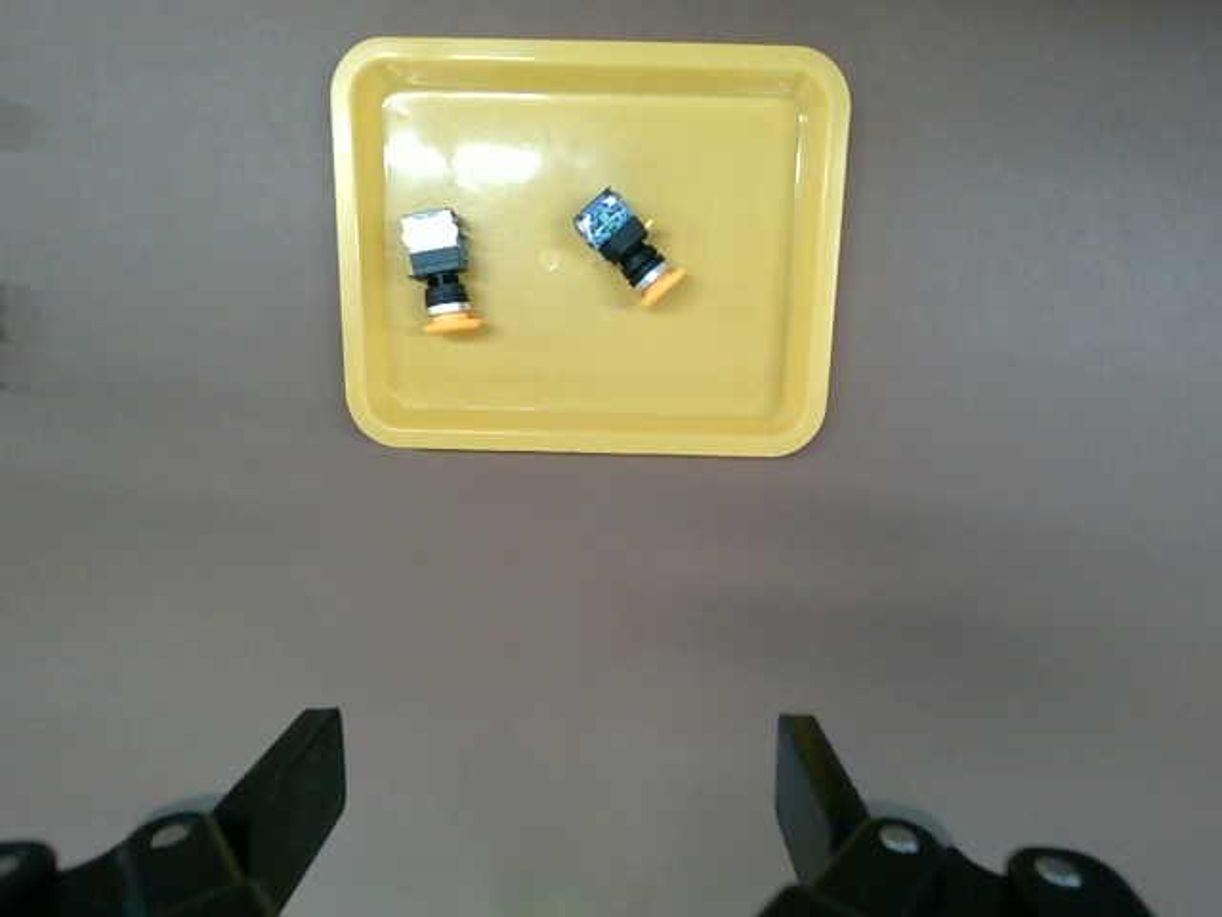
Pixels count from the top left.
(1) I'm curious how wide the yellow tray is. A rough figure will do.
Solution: It measures about 338 millimeters.
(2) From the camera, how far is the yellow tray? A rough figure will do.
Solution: Its depth is about 530 millimeters.
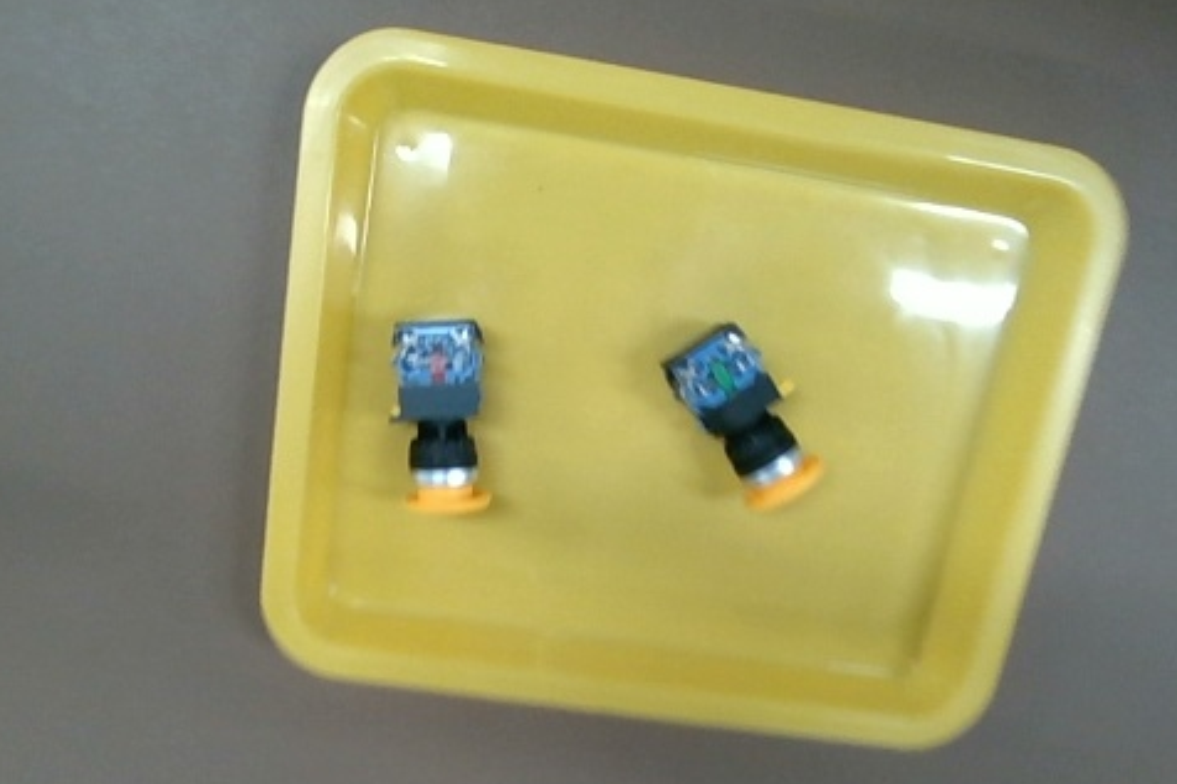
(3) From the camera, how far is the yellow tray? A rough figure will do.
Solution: Its depth is about 439 millimeters.
